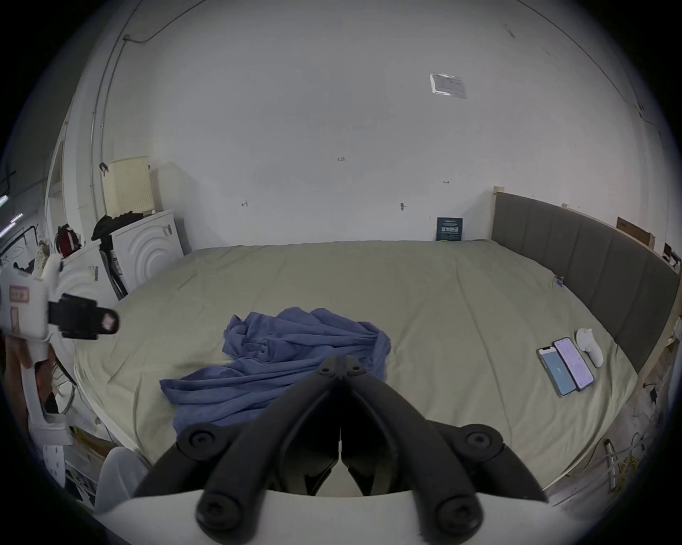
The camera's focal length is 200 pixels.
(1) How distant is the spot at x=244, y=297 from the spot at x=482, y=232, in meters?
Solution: Around 1.269 meters, point to point.
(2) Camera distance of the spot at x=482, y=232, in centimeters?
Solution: It's 100.4 centimeters away.
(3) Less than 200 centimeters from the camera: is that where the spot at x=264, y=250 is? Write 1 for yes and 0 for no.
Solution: 1
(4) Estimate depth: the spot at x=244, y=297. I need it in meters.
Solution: About 0.596 meters from the camera.
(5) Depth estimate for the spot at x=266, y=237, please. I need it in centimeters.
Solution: The depth is 128.3 centimeters.
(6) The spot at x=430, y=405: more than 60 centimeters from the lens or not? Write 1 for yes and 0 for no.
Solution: 0
